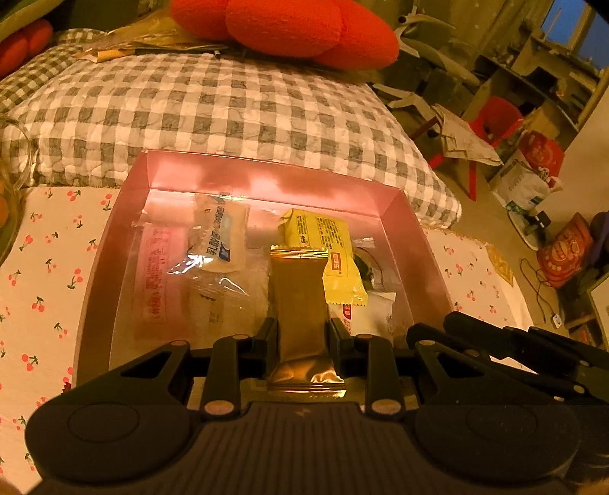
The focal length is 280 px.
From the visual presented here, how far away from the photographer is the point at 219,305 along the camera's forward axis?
169 mm

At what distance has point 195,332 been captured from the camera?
0.155 metres

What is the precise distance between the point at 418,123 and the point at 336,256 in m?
1.692

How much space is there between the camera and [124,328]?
16.0 centimetres

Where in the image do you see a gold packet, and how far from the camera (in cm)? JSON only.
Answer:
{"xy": [299, 305], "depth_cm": 15.4}

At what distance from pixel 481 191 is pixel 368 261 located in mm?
1429

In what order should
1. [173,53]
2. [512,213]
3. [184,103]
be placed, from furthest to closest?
[512,213], [173,53], [184,103]

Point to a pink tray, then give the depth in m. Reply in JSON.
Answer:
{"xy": [267, 171], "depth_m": 0.243}

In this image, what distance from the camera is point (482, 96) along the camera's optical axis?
149.8 centimetres

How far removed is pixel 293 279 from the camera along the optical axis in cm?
16.3

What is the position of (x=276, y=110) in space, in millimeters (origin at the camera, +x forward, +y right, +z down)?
(252, -24, -145)

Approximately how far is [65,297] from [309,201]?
0.237 meters

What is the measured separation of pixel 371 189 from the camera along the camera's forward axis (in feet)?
0.895

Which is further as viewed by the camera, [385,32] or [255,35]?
[385,32]

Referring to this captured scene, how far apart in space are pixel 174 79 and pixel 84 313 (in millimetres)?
249

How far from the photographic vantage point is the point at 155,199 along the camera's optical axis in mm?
228

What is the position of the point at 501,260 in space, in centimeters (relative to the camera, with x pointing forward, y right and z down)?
(36.2, 31.1, 0.3)

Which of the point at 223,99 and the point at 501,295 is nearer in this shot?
the point at 223,99

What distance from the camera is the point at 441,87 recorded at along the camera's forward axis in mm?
1521
